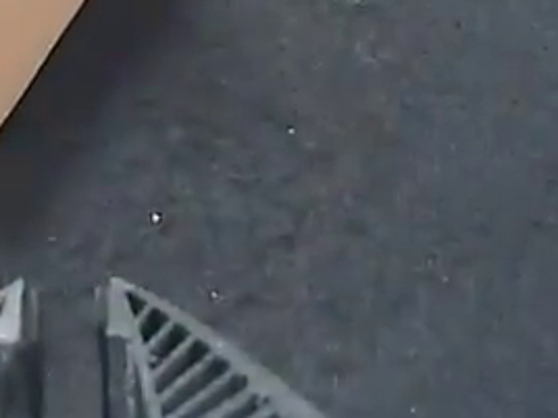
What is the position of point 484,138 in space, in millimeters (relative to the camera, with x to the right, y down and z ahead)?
(53, -19, 262)

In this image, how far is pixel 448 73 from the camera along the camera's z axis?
27.3cm

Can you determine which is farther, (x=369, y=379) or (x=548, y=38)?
(x=548, y=38)

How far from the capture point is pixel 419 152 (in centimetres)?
25.9

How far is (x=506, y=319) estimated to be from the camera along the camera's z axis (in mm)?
237

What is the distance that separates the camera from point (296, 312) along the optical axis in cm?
23.3

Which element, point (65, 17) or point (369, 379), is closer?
point (369, 379)

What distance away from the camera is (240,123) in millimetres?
260

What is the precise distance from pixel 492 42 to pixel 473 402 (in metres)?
0.11

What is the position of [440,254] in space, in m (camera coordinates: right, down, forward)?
(0.039, 0.011, 0.244)

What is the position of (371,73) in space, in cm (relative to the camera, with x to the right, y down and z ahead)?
(2.6, -3.8, 27.1)

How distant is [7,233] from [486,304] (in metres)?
0.12

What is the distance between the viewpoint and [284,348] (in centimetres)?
22.8

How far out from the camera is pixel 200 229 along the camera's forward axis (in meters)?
0.24

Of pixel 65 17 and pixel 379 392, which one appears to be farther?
pixel 65 17

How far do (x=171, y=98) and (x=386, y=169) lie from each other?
0.201 ft

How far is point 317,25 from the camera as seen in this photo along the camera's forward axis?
0.28m

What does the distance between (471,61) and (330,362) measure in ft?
0.33

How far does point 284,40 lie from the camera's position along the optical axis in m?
0.28

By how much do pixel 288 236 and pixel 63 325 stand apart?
0.06 metres
